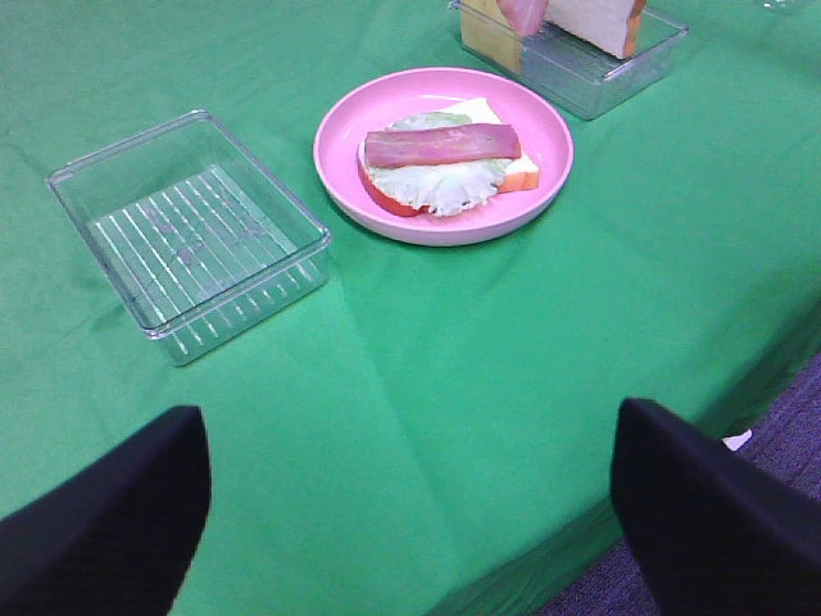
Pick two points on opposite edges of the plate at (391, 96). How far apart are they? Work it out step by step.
Physical size: about 20.7 cm
Edges: (314, 156), (572, 156)
Size in pixels = 572 - 314 = 258 px
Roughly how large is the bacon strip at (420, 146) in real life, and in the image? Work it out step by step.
Physical size: about 12.5 cm
Edges: (365, 151), (517, 139)
Size in pixels = sqrt((517 - 365)^2 + (151 - 139)^2) = 152 px
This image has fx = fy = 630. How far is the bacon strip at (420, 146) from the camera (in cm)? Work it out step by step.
Depth = focal length * physical size / size in pixels = 630 * 12.5 / 152 = 51.8 cm
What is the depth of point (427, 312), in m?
0.445
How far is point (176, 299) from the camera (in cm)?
45.6
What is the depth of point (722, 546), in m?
0.085
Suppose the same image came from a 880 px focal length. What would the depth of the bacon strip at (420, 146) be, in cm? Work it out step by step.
Depth = focal length * physical size / size in pixels = 880 * 12.5 / 152 = 72.4 cm
